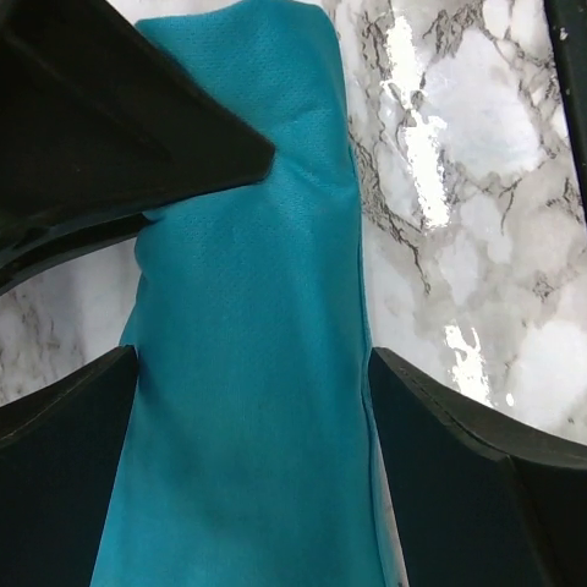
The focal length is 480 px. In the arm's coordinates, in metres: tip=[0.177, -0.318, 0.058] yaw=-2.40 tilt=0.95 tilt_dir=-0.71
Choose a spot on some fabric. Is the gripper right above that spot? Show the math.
Fabric: at (243, 482)
Going straight down, the gripper lands at: (253, 359)
Offset right in the image ≈ -0.002 m
Offset up in the image ≈ -0.038 m
Image right, in the arm's axes = (cos(yaw), sin(yaw)) = (cos(-2.40), sin(-2.40)) = (-0.737, -0.675)
Image up, in the arm's axes = (-sin(yaw), cos(yaw)) = (0.675, -0.737)
Move = offset right × image right + offset up × image up = -0.002 × (-0.737, -0.675) + (-0.038) × (0.675, -0.737) = (-0.024, 0.029) m
Goal = tip + move = (0.177, -0.318) + (-0.024, 0.029) = (0.153, -0.289) m
Length of the move = √((-0.024)² + 0.029²) = 0.038 m
Lined up (within 0.02 m)? 0.038 ≥ 0.02, so no
